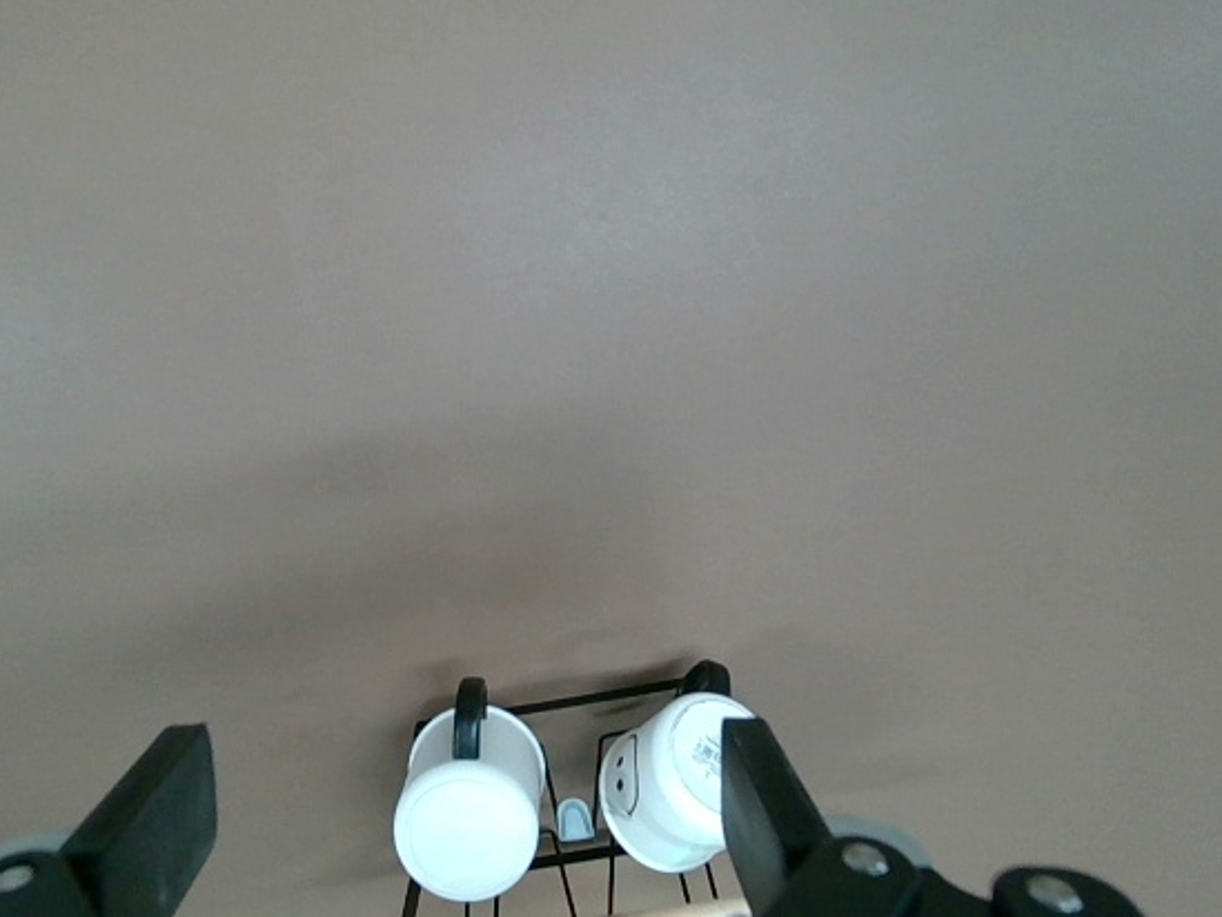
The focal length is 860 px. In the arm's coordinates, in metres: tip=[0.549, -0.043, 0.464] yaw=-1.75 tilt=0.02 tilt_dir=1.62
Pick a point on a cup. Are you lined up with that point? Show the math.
Cup: at (468, 809)
Where the gripper would land: (518, 426)
Error right in the image ~ -0.030 m
Error up in the image ~ -0.207 m
Image right, in the arm's axes = (cos(yaw), sin(yaw)) = (cos(-1.75), sin(-1.75)) = (-0.178, -0.984)
Image up, in the arm's axes = (-sin(yaw), cos(yaw)) = (0.984, -0.178)
Move = error right * image right + error up * image up = -0.030 * (-0.178, -0.984) + (-0.207) * (0.984, -0.178) = (-0.198, 0.066) m
Target = tip + move = (0.549, -0.043) + (-0.198, 0.066) = (0.351, 0.023) m
Distance to move = sqrt((-0.198)**2 + 0.066**2) = 0.209 m
Lined up (within 0.02 m)? 0.209 >= 0.02, so no
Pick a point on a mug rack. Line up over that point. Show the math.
Mug rack: at (702, 909)
Where the gripper would land: (518, 426)
Error right in the image ~ 0.111 m
Error up in the image ~ -0.283 m
Image right, in the arm's axes = (cos(yaw), sin(yaw)) = (cos(-1.75), sin(-1.75)) = (-0.178, -0.984)
Image up, in the arm's axes = (-sin(yaw), cos(yaw)) = (0.984, -0.178)
Move = error right * image right + error up * image up = 0.111 * (-0.178, -0.984) + (-0.283) * (0.984, -0.178) = (-0.298, -0.059) m
Target = tip + move = (0.549, -0.043) + (-0.298, -0.059) = (0.251, -0.102) m
Distance to move = sqrt((-0.298)**2 + (-0.059)**2) = 0.304 m
Lined up to begin with (within 0.02 m)? 0.304 >= 0.02, so no
